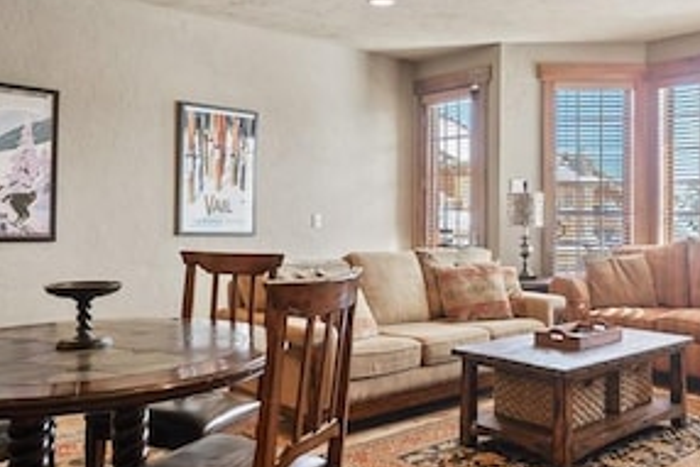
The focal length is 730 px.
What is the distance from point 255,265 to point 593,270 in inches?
123

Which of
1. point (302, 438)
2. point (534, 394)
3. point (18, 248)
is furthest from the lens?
point (18, 248)

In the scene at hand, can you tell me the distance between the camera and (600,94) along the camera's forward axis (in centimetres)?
594

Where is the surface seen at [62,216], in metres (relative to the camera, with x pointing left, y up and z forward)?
(1.80, 0.11, 4.87)

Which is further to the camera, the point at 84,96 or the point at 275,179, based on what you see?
the point at 275,179

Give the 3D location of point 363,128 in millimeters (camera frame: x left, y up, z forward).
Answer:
(-140, 921, 6377)

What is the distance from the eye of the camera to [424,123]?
666 cm

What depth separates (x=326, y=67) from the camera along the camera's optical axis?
20.0ft

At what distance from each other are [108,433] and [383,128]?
445cm

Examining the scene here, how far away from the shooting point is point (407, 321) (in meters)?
4.72

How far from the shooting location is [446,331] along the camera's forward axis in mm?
4369

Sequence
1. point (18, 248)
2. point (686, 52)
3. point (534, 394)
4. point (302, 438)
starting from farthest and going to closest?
point (686, 52)
point (18, 248)
point (534, 394)
point (302, 438)

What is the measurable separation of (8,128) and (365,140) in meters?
2.82

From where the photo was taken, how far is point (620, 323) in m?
4.82

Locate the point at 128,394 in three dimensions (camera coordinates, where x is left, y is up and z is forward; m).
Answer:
(0.52, -0.39, 1.84)

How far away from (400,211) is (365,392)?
302cm

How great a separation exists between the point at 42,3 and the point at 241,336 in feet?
10.5

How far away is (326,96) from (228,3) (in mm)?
1301

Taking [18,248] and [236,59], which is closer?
[18,248]

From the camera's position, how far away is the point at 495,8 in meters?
4.97

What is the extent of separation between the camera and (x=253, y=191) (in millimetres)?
5734

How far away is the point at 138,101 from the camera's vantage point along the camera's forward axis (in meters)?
5.15

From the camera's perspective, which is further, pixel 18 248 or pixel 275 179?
pixel 275 179
